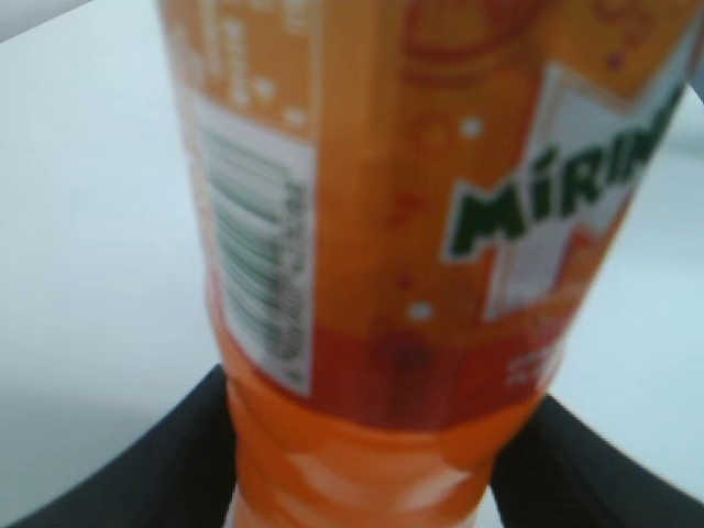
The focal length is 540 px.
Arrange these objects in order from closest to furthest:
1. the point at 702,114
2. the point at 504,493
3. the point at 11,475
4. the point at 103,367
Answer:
the point at 504,493
the point at 11,475
the point at 103,367
the point at 702,114

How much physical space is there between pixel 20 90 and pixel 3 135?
0.157 feet

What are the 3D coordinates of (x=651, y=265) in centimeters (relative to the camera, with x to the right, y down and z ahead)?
(11.6, 0.8, 21.0)

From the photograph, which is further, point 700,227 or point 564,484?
point 700,227

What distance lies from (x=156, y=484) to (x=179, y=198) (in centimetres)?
17.4

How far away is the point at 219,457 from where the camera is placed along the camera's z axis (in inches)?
3.94

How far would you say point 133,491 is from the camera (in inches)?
2.92

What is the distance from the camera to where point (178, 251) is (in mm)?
210

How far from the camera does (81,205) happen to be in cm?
22.8

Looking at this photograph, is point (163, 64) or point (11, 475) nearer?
point (11, 475)

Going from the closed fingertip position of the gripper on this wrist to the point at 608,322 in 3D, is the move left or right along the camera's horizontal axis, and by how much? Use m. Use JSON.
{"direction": "right", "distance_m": 0.086}

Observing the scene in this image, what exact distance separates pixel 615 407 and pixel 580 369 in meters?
0.01

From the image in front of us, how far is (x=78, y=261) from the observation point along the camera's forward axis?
204 millimetres

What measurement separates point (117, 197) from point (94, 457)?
0.391 ft

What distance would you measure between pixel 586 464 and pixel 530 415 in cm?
1.5

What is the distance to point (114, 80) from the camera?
1.021ft

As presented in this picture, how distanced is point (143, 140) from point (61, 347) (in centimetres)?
12.5

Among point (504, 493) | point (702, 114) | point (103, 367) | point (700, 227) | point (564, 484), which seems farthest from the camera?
point (702, 114)

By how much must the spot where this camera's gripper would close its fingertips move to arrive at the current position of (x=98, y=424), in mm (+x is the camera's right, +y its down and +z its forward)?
(-75, 15, 36)

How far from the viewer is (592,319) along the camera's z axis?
0.19 m

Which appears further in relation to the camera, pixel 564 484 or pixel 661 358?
pixel 661 358

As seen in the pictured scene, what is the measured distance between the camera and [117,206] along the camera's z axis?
22.9 centimetres

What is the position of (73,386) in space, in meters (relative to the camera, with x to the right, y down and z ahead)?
(-0.084, 0.042, 0.164)

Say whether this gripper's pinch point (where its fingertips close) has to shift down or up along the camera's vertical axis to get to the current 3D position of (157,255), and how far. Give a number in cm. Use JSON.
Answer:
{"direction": "up", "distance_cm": 3.2}

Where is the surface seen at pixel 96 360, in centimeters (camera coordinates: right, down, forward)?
(-8.0, 3.6, 17.2)

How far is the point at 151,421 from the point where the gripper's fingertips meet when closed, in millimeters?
72

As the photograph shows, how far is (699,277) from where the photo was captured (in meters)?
0.21
